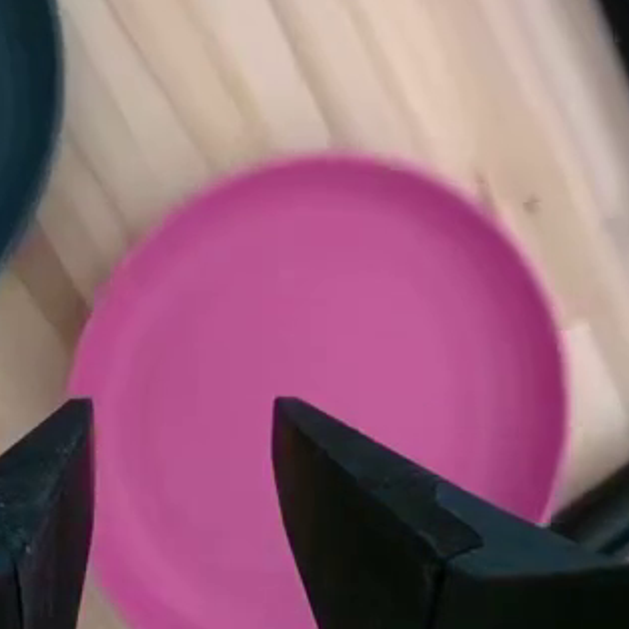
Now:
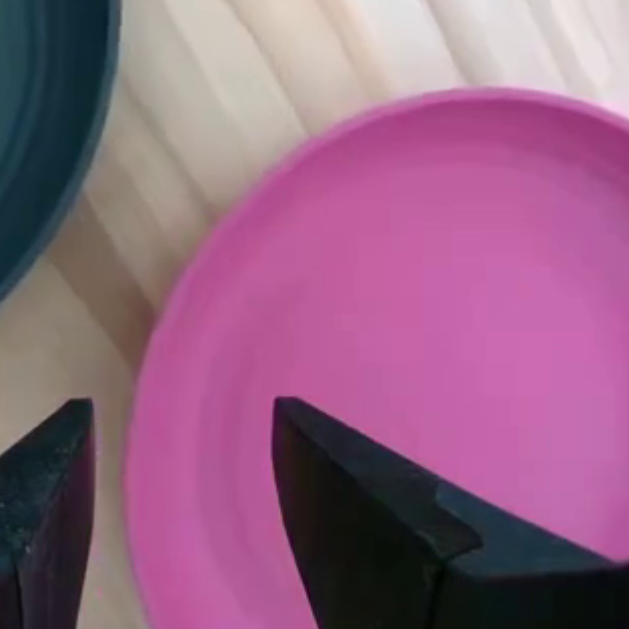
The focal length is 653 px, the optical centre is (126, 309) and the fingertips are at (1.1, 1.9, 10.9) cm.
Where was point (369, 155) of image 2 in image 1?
[253, 195]
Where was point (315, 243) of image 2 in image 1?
[212, 262]
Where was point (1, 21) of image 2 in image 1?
out of view
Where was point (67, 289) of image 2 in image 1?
[22, 289]
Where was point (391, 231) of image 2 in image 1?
[273, 253]
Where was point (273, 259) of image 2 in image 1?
[179, 273]
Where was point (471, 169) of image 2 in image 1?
[332, 208]
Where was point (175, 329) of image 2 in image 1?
[103, 327]
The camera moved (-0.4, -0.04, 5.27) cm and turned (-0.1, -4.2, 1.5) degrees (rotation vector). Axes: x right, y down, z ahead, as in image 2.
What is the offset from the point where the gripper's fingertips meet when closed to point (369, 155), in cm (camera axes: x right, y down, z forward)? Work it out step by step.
Same point in image 1: (253, 195)
Lens distortion: small
Corrected for the turn = (253, 195) rotated by (0.1, 4.2, -1.5) degrees = (300, 188)
Parallax in x = 300 - 369 = -69 px
Pixels from centre = 300 - 126 = 174 px
Depth = (focal length * move right - pixels from centre * move ahead) / parallax = (653 * (-0.4) - 174 * 5.27) / (-69) = (-261.2 - 916.98) / (-69) = -1178.18 / (-69) = 17.1 cm
Right of the camera = (x - centre x) * depth / focal length = (369 - 126) * 17.1 / 653 = 6.4 cm
Down from the camera = (y - centre y) * depth / focal length = (155 - 309) * 17.1 / 653 = -4.0 cm
Offset = (right, down, depth) - fingertips = (6.4, -4.0, 17.1) - (1.1, 1.9, 10.9) = (5.3, -5.9, 6.2) cm
If I closed now, would that point be between the fingertips? no
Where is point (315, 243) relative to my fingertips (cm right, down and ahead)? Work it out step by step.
Same point in image 1: (212, 262)
Lens distortion: small
Corrected for the turn = (212, 262) rotated by (0.1, 4.2, -1.5) degrees = (260, 257)
Parallax in x = 260 - 315 = -55 px
Pixels from centre = 260 - 126 = 134 px
Depth = (focal length * move right - pixels from centre * move ahead) / parallax = (653 * (-0.4) - 134 * 5.27) / (-55) = (-261.2 - 706.18) / (-55) = -967.38 / (-55) = 17.6 cm
Right of the camera = (x - centre x) * depth / focal length = (315 - 126) * 17.6 / 653 = 5.1 cm
Down from the camera = (y - centre y) * depth / focal length = (243 - 309) * 17.6 / 653 = -1.8 cm
Offset = (right, down, depth) - fingertips = (5.1, -1.8, 17.6) - (1.1, 1.9, 10.9) = (4.0, -3.7, 6.7) cm
If I closed now, would that point be between the fingertips? no
